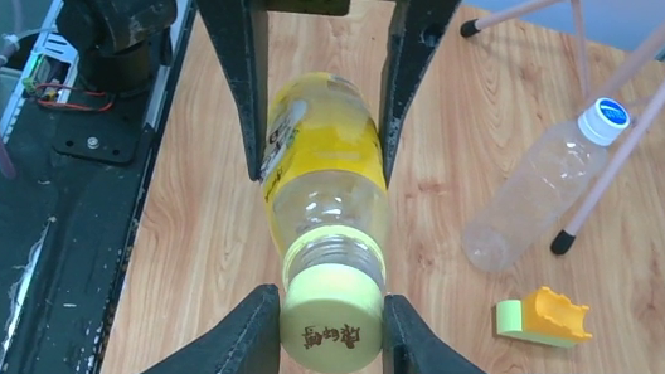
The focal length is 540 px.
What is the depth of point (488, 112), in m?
0.67
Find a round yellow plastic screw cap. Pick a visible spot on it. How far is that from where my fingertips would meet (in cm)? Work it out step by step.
Where the fingertips would meet: pixel (331, 304), depth: about 14.9 cm
Round yellow plastic screw cap: pixel (333, 321), depth: about 13.8 cm
Forward = object depth - fingertip depth = 13.8 - 14.9 = -1.1 cm
Right of the fingertips: about 0.1 cm
Down from the fingertips: about 0.3 cm
Total distance = sqrt(forward^2 + right^2 + down^2) = sqrt((-1.1)^2 + 0.1^2 + 0.3^2) = 1.1 cm
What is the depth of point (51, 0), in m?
0.56
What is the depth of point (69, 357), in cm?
41.8
